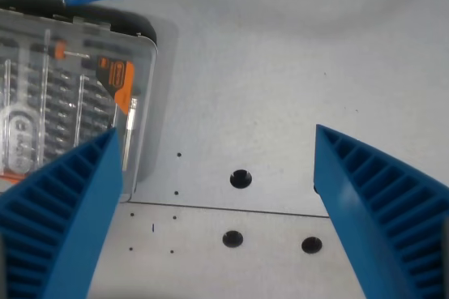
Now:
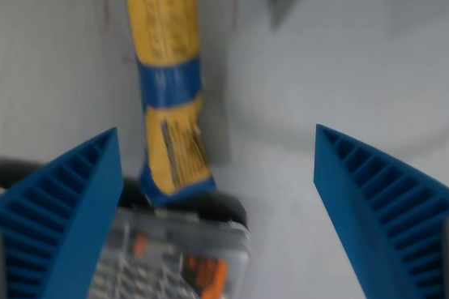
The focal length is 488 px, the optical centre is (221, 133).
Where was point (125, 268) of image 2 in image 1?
[49, 74]
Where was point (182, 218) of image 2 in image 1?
[97, 27]
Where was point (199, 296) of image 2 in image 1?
[112, 96]
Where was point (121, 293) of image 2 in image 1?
[48, 98]
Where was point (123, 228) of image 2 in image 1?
[45, 31]
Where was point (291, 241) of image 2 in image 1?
[195, 61]
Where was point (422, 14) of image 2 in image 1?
out of view
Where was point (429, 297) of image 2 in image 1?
on the gripper
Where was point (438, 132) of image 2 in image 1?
out of view
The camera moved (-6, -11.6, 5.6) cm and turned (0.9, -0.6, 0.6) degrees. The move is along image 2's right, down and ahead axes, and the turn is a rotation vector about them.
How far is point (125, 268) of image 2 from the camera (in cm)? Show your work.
Same point in image 1: (49, 74)
Lens distortion: small
Corrected for the turn = (49, 74) rotated by (-0.9, 0.6, -0.6) degrees = (54, 84)
Shift in y = 84 - 268 = -184 px
Pixels from centre = 84 - 133 = -49 px
Depth = (focal length * move down - pixels from centre * move ahead) / shift = (488 * (-11.6) - (-49) * 5.6) / (-184) = (-5660.8 - (-274.4)) / (-184) = -5386.4 / (-184) = 29.3 cm
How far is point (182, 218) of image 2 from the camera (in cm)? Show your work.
Same point in image 1: (97, 27)
Lens distortion: small
Corrected for the turn = (97, 27) rotated by (-0.9, 0.6, -0.6) degrees = (102, 37)
Shift in y = 37 - 218 = -181 px
Pixels from centre = 37 - 133 = -96 px
Depth = (focal length * move down - pixels from centre * move ahead) / shift = (488 * (-11.6) - (-96) * 5.6) / (-181) = (-5660.8 - (-537.6)) / (-181) = -5123.2 / (-181) = 28.3 cm
